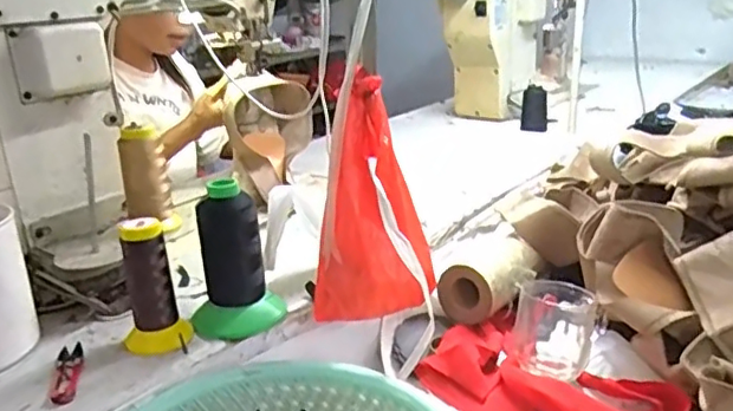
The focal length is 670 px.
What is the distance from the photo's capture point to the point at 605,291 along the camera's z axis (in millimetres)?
652

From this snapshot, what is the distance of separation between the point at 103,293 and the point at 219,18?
15.90 inches

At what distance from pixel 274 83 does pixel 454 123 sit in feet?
2.283

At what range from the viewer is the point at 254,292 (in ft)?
2.094

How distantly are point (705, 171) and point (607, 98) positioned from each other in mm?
1220

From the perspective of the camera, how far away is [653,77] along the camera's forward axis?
7.030 ft

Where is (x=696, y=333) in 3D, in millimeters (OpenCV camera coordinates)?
(294, 114, 599)

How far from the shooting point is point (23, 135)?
0.694 metres

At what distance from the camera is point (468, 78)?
1.549m

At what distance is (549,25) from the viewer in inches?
70.13

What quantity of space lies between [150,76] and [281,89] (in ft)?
1.404

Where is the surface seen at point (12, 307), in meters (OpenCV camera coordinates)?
(-0.321, 0.093, 0.611)

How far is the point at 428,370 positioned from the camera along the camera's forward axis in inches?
25.75

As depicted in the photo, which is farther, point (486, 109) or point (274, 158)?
point (486, 109)

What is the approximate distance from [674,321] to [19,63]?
0.637m

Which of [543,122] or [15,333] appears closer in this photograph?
[15,333]

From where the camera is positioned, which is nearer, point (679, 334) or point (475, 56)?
point (679, 334)

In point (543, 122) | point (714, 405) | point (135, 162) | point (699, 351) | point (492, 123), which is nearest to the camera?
point (714, 405)

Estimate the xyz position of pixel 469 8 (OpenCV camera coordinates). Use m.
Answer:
(0.221, -0.420, 1.435)

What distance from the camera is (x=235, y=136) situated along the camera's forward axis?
987mm

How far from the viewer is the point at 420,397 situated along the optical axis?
0.486m

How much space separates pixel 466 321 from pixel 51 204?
0.477 meters

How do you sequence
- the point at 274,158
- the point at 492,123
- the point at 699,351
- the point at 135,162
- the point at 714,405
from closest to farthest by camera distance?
1. the point at 714,405
2. the point at 699,351
3. the point at 135,162
4. the point at 274,158
5. the point at 492,123
